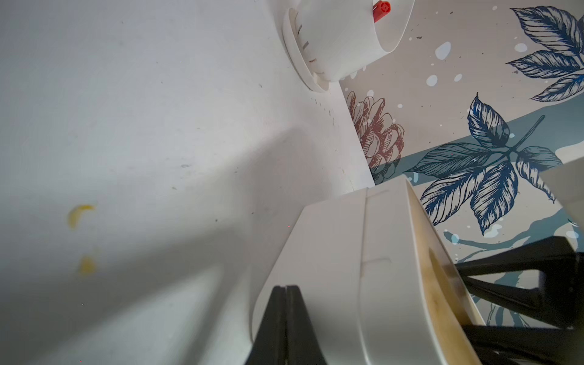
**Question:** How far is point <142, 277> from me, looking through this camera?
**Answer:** approximately 7.7 cm

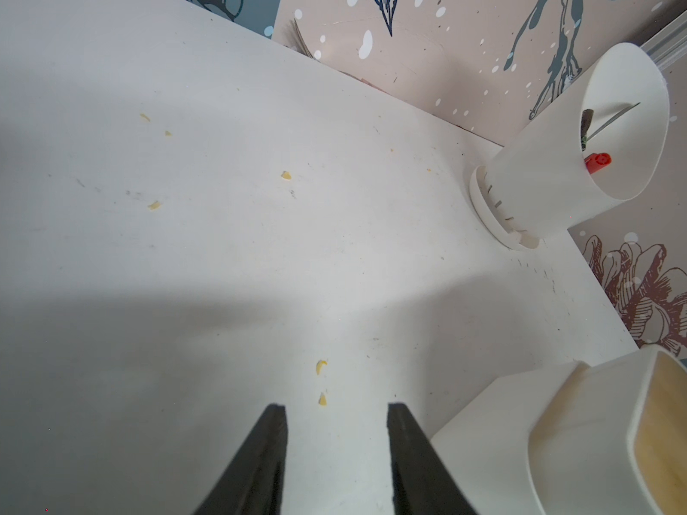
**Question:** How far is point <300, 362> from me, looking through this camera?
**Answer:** approximately 15.3 cm

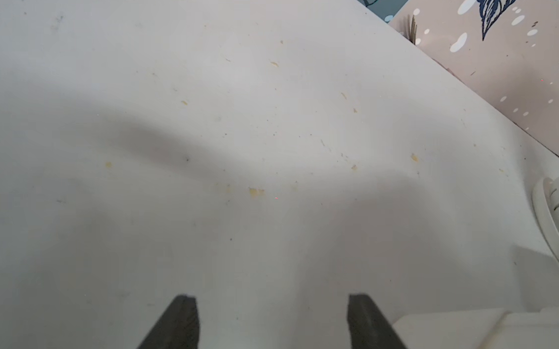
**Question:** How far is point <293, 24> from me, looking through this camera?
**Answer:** approximately 24.7 cm

